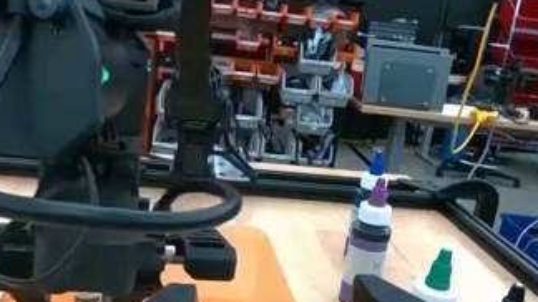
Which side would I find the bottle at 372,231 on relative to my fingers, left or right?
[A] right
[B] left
[A]
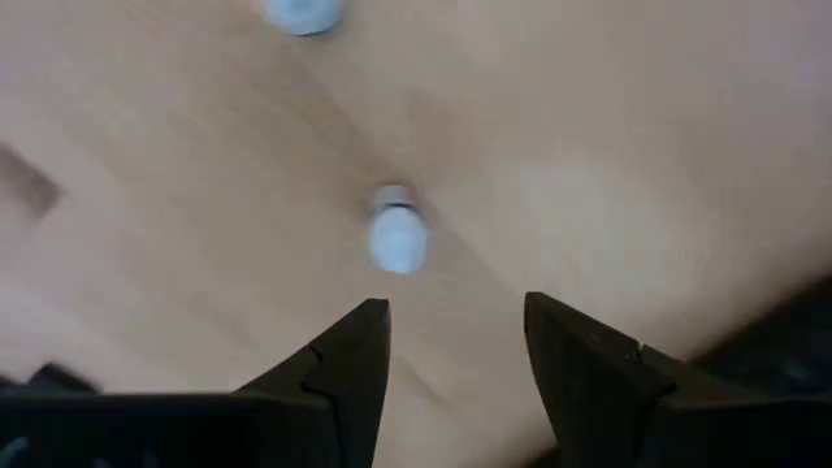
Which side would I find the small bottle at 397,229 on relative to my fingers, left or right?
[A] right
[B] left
[B]
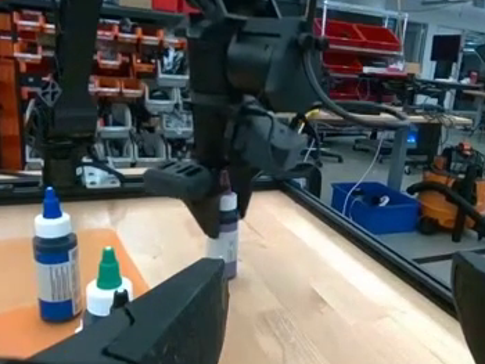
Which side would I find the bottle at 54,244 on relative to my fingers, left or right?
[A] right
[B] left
[B]
